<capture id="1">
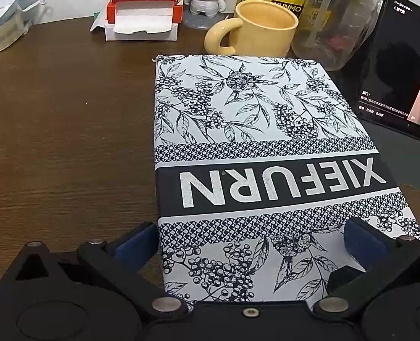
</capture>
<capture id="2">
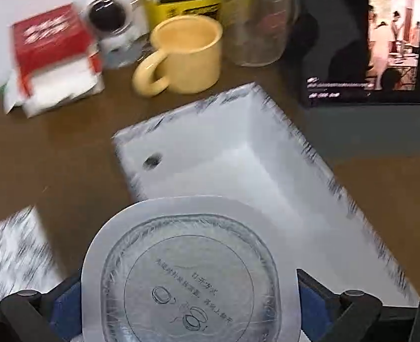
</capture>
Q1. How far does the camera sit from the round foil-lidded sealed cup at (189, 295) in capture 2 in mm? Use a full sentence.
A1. The distance from the camera to the round foil-lidded sealed cup at (189, 295) in capture 2 is 126 millimetres.

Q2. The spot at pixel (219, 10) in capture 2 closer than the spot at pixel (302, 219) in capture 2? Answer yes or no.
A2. no

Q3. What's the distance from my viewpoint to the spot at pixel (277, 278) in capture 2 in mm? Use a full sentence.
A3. The z-distance from the camera to the spot at pixel (277, 278) in capture 2 is 129 millimetres.

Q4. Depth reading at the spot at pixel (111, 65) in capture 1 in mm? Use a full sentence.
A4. The spot at pixel (111, 65) in capture 1 appears at a camera distance of 338 millimetres.

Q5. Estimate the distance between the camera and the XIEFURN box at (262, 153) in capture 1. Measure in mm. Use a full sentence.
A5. The camera sees the XIEFURN box at (262, 153) in capture 1 at a depth of 164 millimetres.

